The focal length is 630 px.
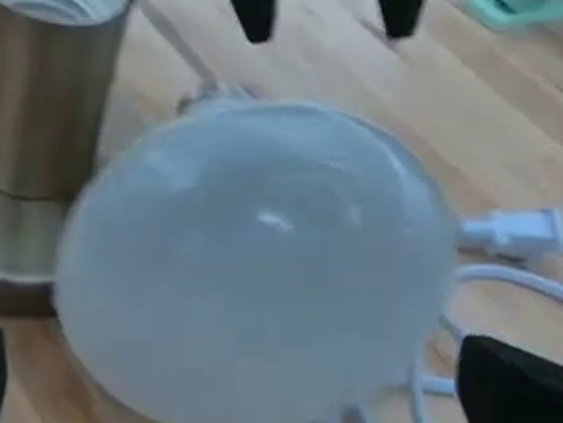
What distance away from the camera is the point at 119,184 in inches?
5.55

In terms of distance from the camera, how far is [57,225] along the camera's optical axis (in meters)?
0.196

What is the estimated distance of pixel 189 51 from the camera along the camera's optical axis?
0.296 meters

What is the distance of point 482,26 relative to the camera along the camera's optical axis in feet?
1.423

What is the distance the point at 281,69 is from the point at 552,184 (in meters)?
0.149

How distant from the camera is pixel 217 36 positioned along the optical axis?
0.313m

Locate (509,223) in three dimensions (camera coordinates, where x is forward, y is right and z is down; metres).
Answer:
(0.277, 0.092, 0.005)

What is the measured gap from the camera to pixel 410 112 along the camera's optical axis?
1.101 ft

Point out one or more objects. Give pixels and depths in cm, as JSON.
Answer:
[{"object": "globe", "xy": [254, 264], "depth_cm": 14.3}]

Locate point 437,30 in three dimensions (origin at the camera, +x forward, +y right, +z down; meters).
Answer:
(0.406, 0.091, -0.109)

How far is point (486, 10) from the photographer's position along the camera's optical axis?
435 mm

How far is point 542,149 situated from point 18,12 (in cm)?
29.0

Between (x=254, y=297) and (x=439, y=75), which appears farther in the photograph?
(x=439, y=75)

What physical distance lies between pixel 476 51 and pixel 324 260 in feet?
0.987

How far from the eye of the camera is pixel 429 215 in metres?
0.149

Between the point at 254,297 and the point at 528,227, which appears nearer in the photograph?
the point at 254,297

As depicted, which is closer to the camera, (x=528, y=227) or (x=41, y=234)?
(x=41, y=234)

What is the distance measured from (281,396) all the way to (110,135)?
129 mm
